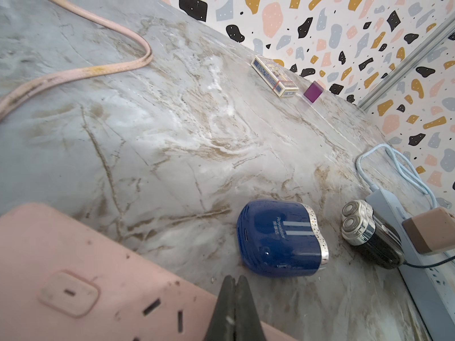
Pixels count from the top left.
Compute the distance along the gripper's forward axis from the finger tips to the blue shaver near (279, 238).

About 3.7 cm

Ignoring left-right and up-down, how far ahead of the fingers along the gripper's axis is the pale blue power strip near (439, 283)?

About 8.1 cm

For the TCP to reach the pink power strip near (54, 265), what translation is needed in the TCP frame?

Left by 6.7 cm / up by 2.9 cm / back by 1.3 cm

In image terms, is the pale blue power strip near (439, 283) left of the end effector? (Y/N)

N

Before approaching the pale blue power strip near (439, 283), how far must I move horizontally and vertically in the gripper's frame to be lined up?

Right by 23.3 cm / down by 11.1 cm

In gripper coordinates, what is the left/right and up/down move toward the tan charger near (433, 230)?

Right by 23.0 cm / down by 6.4 cm

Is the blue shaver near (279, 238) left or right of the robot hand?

Right

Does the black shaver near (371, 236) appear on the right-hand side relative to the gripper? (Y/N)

Y

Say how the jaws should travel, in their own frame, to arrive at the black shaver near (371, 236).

Right by 14.1 cm / down by 5.3 cm / forward by 8.9 cm

